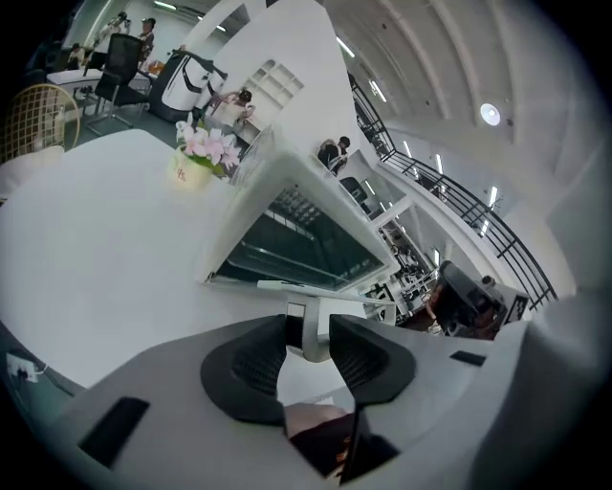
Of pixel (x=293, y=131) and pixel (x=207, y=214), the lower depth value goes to pixel (x=207, y=214).
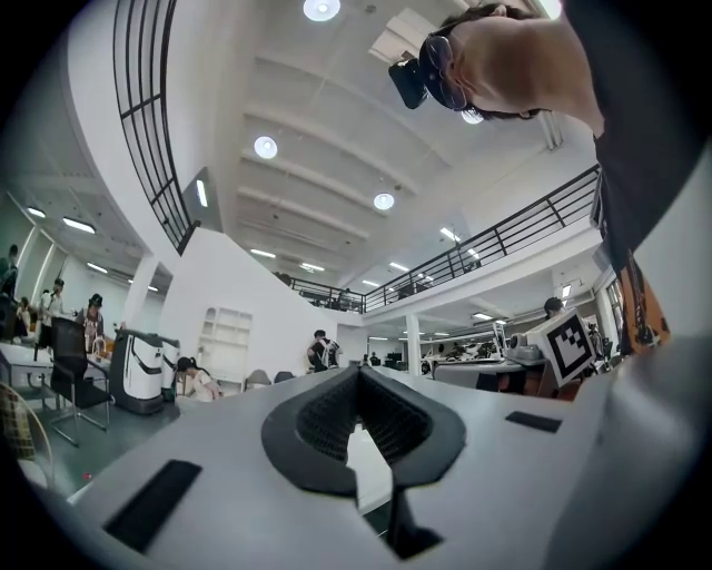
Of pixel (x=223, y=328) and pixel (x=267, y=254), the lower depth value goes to pixel (x=223, y=328).
